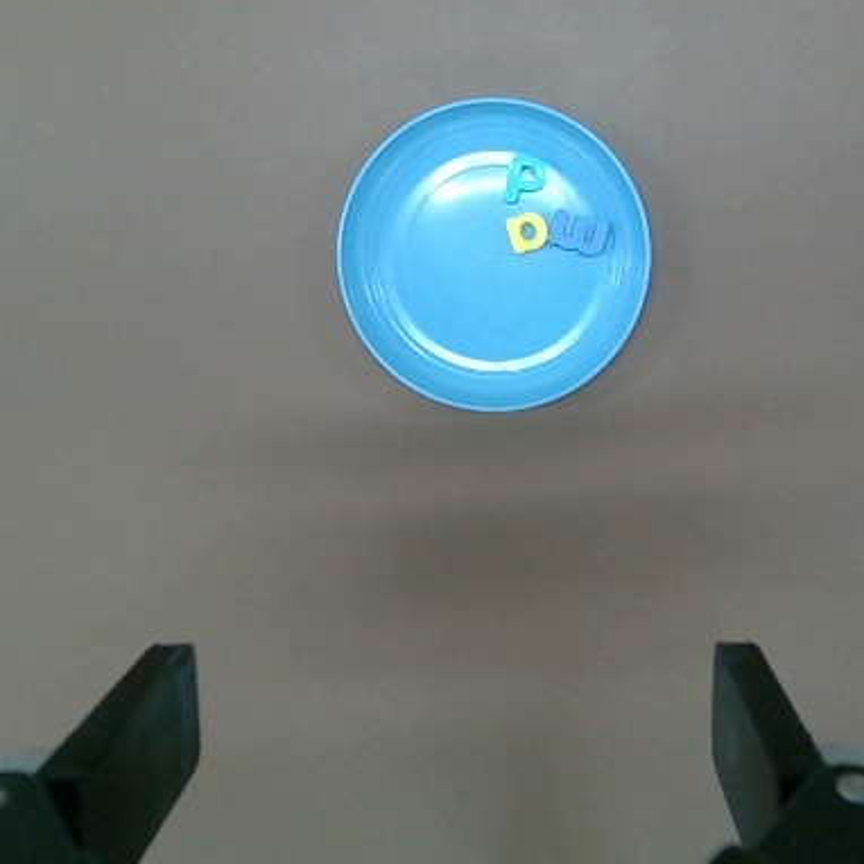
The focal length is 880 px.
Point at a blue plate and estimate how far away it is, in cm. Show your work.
Position in the image: (494, 247)
Edge pixels: (383, 145), (604, 366)
Size in pixels = √((604 - 383)² + (366 - 145)²) = 313 px
Physical size ≈ 19.8 cm
Distance = focal length · physical size / size in pixels = 880 · 19.8 / 313 = 55.7 cm
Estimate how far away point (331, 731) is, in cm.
62.2
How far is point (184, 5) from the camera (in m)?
0.56
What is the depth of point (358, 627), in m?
0.61
